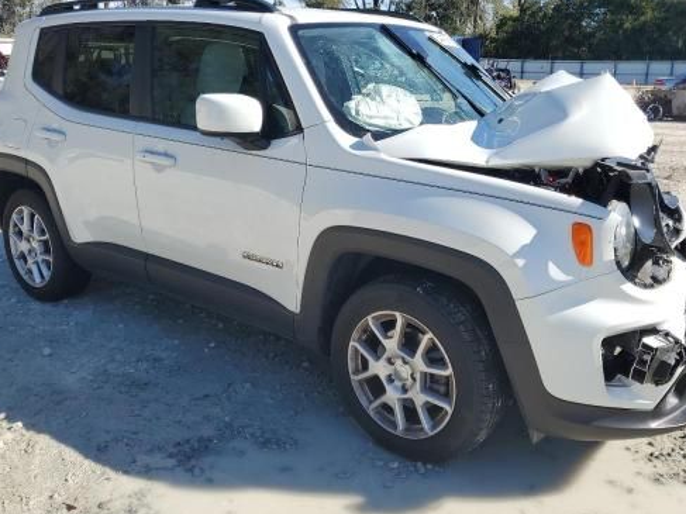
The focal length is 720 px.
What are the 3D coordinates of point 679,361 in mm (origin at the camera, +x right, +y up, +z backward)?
(1237, -383, -2613)

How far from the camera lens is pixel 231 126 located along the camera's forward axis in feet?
10.1

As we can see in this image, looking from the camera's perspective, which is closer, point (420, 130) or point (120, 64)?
point (420, 130)

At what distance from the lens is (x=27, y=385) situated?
3.82 metres

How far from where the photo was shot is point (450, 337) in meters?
2.78

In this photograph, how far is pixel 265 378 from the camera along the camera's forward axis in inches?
153

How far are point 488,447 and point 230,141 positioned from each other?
6.06 feet

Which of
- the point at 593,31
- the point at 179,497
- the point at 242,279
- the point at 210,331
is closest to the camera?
the point at 179,497

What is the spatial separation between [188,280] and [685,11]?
51.5 m

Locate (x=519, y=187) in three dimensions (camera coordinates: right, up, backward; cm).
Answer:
(65, 26, -262)

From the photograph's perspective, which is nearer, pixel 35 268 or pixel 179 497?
pixel 179 497

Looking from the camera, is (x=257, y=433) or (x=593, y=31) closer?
(x=257, y=433)

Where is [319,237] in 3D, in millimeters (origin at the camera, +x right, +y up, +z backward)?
(-103, 86, -3106)

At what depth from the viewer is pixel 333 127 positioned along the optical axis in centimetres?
312

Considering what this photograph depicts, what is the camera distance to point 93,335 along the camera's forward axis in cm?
439

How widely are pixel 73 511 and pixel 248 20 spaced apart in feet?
7.52

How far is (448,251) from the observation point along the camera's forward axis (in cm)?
272

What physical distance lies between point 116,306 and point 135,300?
0.15 meters

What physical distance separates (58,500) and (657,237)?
256 centimetres

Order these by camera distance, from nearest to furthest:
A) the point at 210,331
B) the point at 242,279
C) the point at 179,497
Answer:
the point at 179,497 < the point at 242,279 < the point at 210,331

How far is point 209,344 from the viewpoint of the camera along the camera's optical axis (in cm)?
427

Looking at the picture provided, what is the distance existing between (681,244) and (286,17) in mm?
2149

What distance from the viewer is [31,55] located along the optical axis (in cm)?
459
